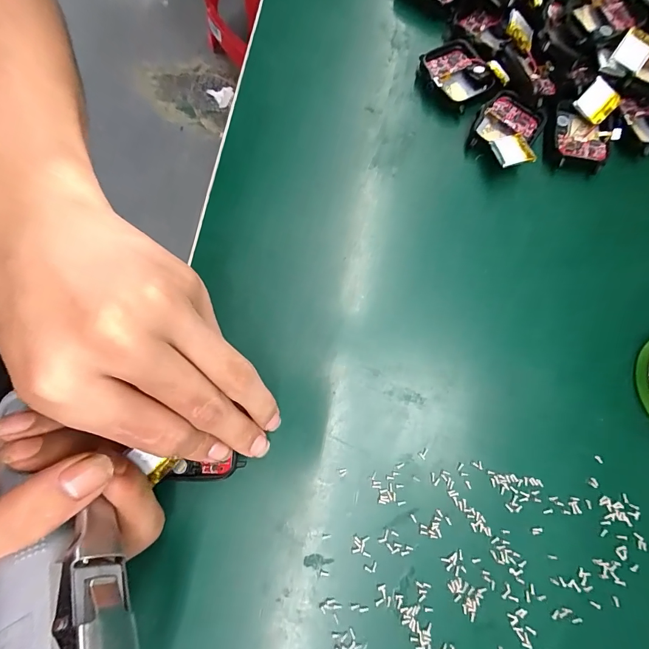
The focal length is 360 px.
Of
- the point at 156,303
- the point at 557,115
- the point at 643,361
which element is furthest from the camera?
the point at 557,115

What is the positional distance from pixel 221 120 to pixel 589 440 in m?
1.140

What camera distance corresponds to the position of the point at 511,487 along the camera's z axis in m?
0.187

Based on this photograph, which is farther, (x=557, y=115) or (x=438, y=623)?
(x=557, y=115)

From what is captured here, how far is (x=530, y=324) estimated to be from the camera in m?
0.210

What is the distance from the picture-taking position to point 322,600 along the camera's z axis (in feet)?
0.572

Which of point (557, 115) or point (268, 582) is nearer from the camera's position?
point (268, 582)

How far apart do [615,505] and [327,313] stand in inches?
7.18

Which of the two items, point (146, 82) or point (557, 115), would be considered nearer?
point (557, 115)

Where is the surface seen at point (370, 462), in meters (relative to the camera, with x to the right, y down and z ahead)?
(0.024, 0.072, 0.188)

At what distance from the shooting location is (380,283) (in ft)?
0.688

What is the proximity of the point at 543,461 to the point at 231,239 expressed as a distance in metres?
0.213

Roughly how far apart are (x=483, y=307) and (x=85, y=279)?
0.646 ft

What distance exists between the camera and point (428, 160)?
0.227m

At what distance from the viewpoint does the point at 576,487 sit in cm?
18.9

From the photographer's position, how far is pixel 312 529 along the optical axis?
0.594 ft

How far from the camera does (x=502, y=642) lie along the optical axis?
173 millimetres

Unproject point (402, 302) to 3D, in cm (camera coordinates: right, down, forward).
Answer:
(4.5, -1.2, 20.5)

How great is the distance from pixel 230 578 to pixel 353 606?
0.062 m

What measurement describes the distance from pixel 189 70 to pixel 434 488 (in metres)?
1.271

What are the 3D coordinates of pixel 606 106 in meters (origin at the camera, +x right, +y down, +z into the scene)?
(0.176, -0.136, 0.223)

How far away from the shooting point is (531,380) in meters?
0.204

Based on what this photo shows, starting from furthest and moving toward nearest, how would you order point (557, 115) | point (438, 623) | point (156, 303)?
point (557, 115) > point (438, 623) > point (156, 303)
